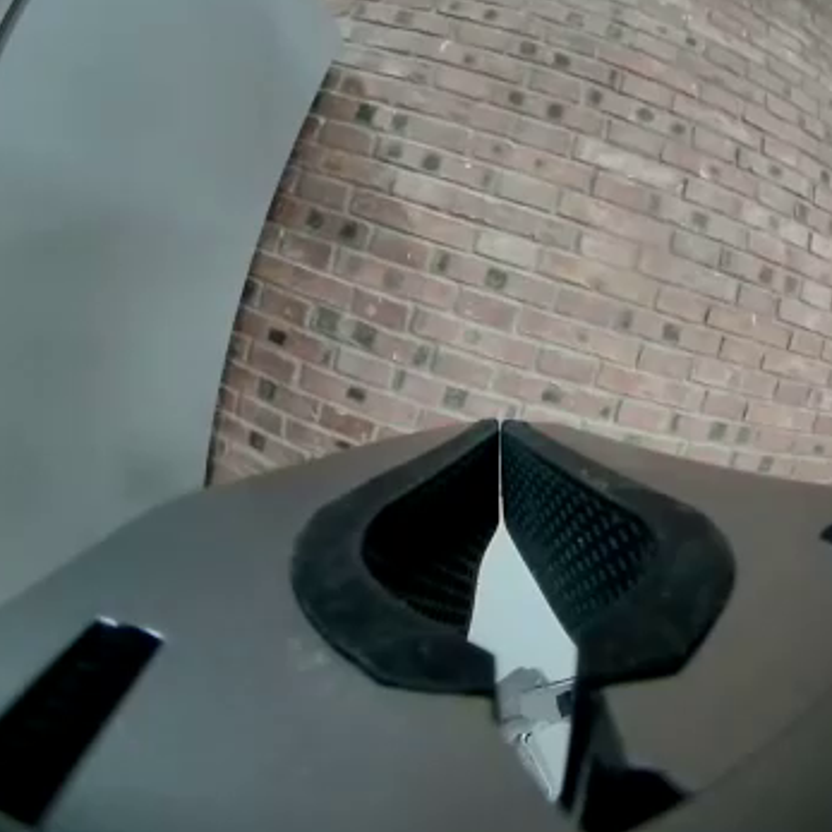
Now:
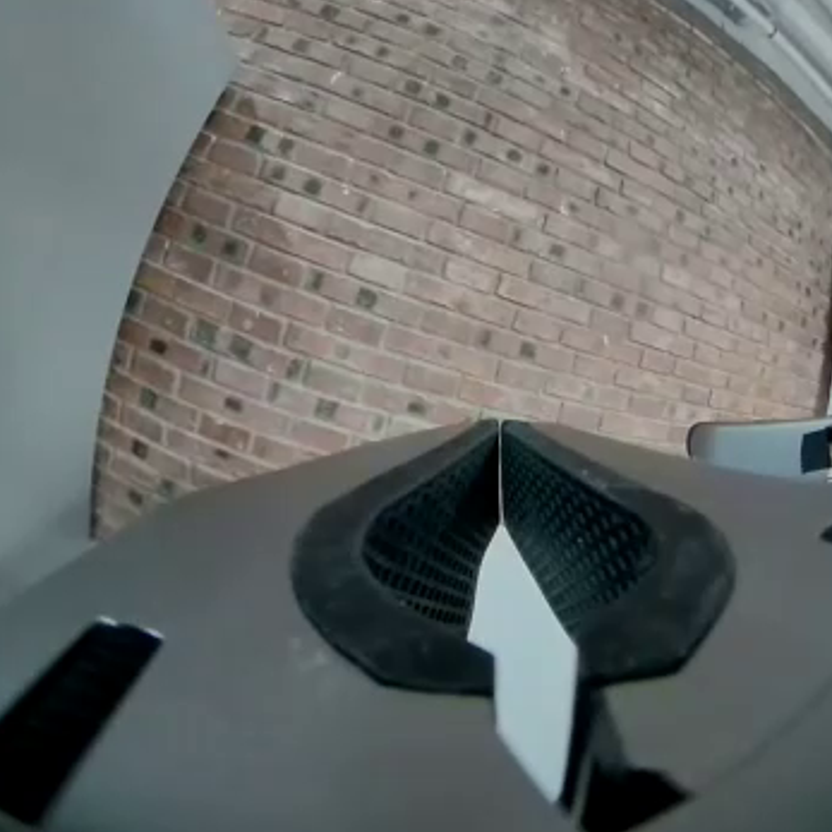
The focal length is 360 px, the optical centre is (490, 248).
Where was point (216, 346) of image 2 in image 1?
[339, 334]
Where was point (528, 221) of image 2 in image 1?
[666, 187]
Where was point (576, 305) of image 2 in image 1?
[722, 281]
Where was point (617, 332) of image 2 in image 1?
[765, 310]
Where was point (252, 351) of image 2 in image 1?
[377, 338]
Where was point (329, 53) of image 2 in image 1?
[434, 22]
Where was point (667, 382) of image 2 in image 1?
[814, 366]
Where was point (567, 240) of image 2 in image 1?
[709, 208]
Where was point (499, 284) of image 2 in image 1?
[639, 258]
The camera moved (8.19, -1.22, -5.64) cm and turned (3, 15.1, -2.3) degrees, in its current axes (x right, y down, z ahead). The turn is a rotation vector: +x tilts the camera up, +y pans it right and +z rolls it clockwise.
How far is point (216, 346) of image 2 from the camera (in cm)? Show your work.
In image 1: (339, 334)
Lens distortion: too large to triangulate
Estimated depth: about 58.2 cm
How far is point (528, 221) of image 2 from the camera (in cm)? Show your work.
In image 1: (666, 187)
Lens distortion: too large to triangulate
Estimated depth: about 80.1 cm
